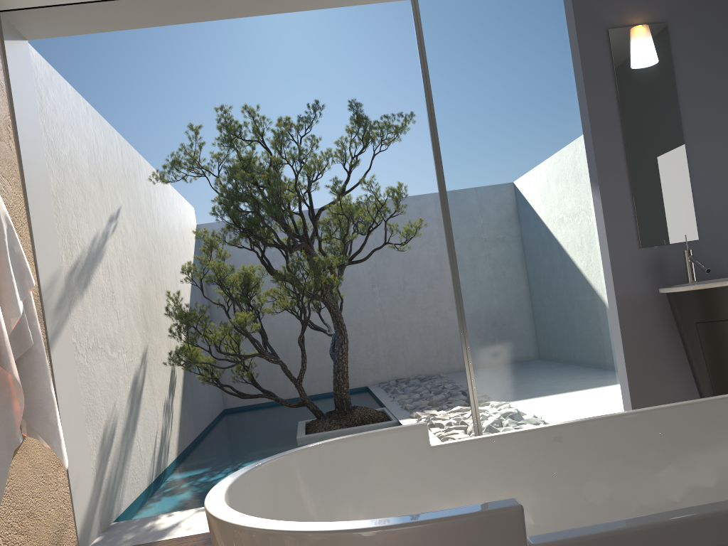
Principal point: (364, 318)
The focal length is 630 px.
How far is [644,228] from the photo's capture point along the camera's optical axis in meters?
3.61

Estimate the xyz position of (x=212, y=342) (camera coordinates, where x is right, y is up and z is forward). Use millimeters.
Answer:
(-1330, -209, 5538)

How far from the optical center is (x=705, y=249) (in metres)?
3.65

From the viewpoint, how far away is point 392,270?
952 cm

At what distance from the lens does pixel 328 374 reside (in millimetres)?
9425

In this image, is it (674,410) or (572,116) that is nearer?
(674,410)

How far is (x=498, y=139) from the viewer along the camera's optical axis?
12.0ft

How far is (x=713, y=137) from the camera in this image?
3.66 metres

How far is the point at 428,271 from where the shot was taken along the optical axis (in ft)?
31.4

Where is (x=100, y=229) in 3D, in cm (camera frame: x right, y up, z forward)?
(-196, 66, 467)

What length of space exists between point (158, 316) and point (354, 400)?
3.21 meters

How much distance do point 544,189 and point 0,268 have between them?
9.45 feet

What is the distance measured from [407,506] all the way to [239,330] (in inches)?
187

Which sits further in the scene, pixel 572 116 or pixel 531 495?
pixel 572 116

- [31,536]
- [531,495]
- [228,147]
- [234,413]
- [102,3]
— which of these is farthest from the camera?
[234,413]

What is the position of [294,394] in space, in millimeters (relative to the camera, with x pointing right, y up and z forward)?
(-1034, -1128, 9384)

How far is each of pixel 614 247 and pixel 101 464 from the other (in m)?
3.38

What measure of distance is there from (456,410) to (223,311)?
452 centimetres

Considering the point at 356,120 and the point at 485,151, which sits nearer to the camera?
the point at 485,151

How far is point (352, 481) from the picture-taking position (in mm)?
1874

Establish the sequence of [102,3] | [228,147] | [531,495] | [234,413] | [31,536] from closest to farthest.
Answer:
[531,495], [31,536], [102,3], [228,147], [234,413]

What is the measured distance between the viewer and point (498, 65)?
3673mm

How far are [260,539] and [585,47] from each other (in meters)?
3.45
